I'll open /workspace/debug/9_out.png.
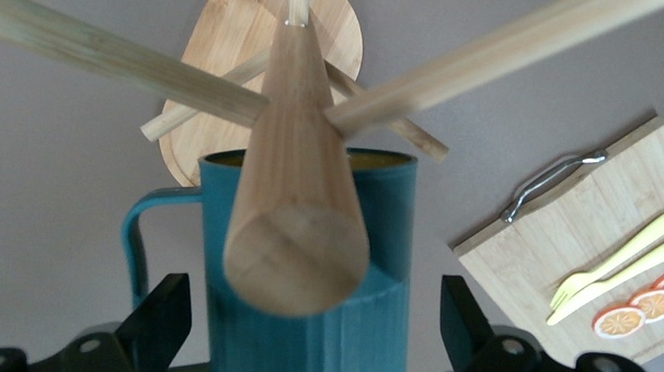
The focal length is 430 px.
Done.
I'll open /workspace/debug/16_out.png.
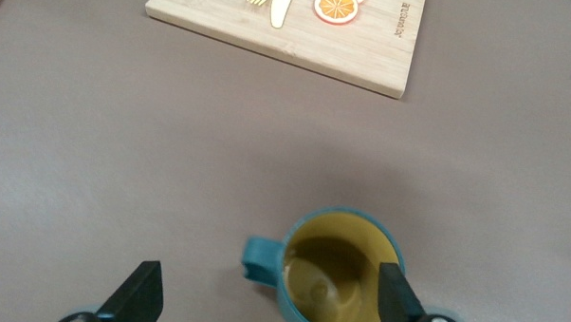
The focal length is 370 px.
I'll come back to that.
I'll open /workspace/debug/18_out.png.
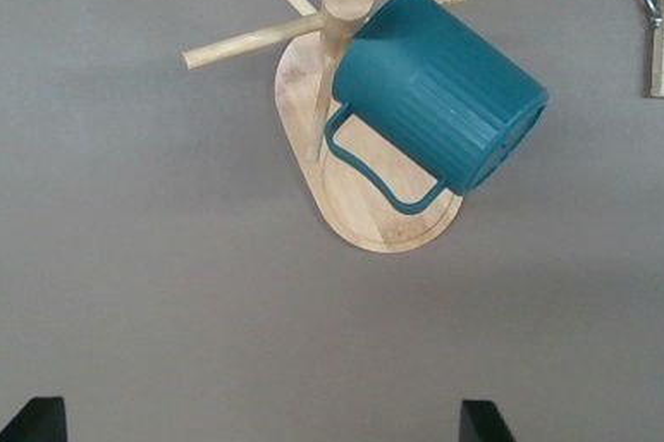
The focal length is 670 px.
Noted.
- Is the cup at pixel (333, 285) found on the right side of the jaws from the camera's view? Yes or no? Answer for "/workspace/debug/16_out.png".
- yes
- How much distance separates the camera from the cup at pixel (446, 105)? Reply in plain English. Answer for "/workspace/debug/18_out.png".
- About 346mm.
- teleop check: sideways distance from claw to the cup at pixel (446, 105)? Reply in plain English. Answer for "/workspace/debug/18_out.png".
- Something like 83mm right.
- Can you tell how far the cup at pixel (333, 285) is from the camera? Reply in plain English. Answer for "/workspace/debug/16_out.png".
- I'd estimate 309mm.
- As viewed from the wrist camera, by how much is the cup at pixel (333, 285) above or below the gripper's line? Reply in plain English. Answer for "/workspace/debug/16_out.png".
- Roughly 69mm down.
